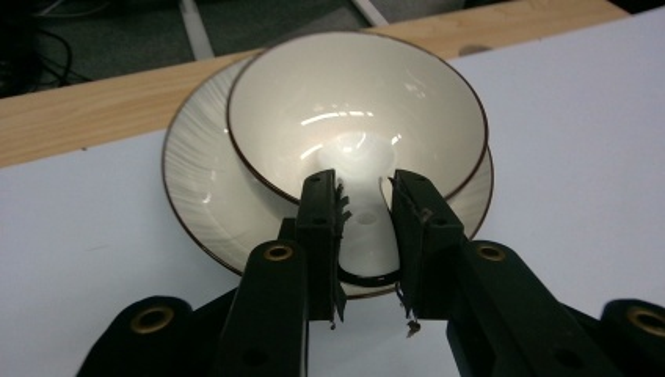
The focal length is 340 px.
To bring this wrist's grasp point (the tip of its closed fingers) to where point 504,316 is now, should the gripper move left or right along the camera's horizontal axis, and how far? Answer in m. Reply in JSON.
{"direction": "right", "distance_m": 0.019}

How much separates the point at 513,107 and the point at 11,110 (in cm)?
38.7

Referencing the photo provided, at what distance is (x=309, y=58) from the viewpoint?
0.584ft

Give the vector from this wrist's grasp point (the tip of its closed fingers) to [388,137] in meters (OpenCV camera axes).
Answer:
(0.022, -0.037, 0.082)

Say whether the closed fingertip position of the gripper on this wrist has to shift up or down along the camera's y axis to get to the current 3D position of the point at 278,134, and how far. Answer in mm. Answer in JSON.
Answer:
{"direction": "up", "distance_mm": 36}

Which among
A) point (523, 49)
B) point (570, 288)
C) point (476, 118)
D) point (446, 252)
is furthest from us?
point (523, 49)

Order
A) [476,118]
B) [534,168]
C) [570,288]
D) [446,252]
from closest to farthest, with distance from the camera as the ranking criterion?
[446,252]
[476,118]
[570,288]
[534,168]

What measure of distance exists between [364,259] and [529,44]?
32.7cm

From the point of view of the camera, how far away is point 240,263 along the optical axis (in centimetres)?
15.2

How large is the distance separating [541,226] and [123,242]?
0.241 m

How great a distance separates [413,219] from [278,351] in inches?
1.88

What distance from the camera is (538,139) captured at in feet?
0.815

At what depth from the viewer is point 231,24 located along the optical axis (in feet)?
4.728

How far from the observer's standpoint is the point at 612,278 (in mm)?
189

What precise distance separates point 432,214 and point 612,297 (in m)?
0.171

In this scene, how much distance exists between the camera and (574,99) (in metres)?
0.279

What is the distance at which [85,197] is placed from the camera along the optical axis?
19.7 centimetres

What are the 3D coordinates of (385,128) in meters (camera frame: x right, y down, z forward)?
(0.030, -0.035, 0.196)

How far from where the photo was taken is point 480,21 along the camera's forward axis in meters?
0.380

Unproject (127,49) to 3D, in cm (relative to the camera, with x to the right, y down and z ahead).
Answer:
(-79.0, -53.7, 130.3)

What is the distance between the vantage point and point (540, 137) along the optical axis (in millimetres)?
250

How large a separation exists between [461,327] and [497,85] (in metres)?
0.260

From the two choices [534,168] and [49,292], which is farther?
[534,168]

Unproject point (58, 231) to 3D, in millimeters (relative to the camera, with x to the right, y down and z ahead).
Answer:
(-149, 23, 184)

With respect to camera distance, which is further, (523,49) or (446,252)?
(523,49)

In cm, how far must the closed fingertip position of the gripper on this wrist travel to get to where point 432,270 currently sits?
3.8
